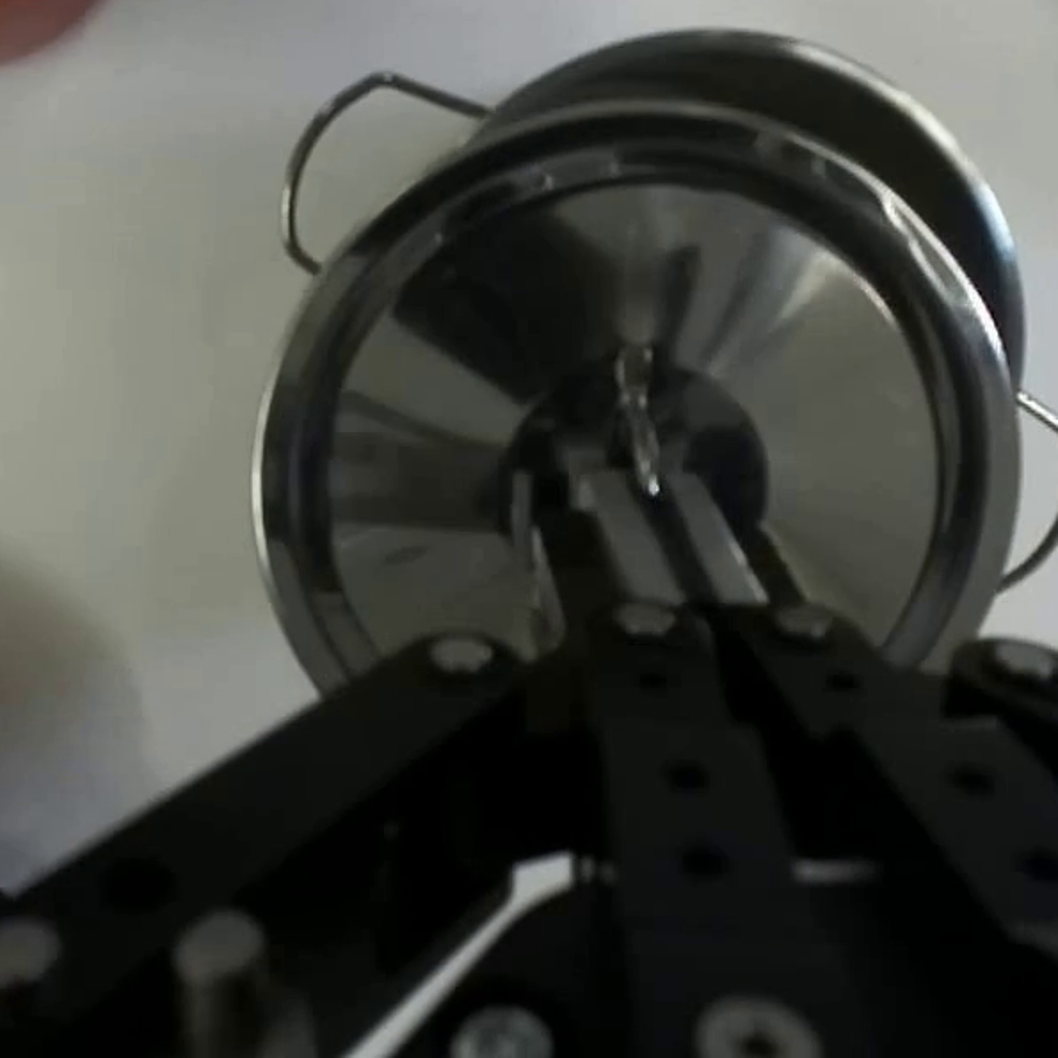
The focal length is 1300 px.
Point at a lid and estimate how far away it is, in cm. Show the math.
Position in the image: (639, 228)
Opposite edges: (265, 403), (1004, 370)
Size in pixels = sqrt((1004 - 265)^2 + (403 - 370)^2) = 740 px
Physical size: about 10.3 cm
Distance = focal length * physical size / size in pixels = 1300 * 10.3 / 740 = 18.1 cm
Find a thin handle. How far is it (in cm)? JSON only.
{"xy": [377, 82], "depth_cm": 25.6}
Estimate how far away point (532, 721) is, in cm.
12.2
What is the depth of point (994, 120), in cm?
25.6
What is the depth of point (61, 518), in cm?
27.8
